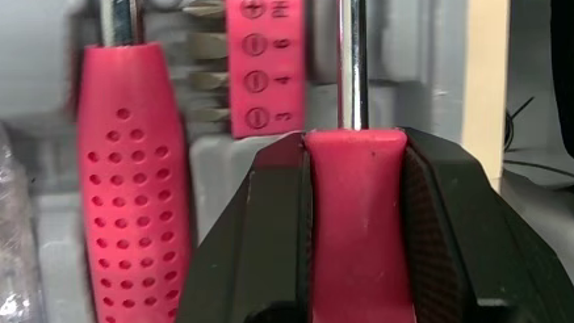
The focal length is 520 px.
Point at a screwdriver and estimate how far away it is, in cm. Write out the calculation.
Position in the image: (133, 154)
Opposite edges: (79, 103), (174, 95)
Size in the image = sqrt((174 - 79)^2 + (103 - 95)^2) = 95 px
Physical size ≈ 2.0 cm
Distance from the camera = focal length * physical size / size in the image = 520 * 2.0 / 95 = 10.9 cm
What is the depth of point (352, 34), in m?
0.10
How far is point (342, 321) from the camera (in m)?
0.08
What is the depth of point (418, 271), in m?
0.08
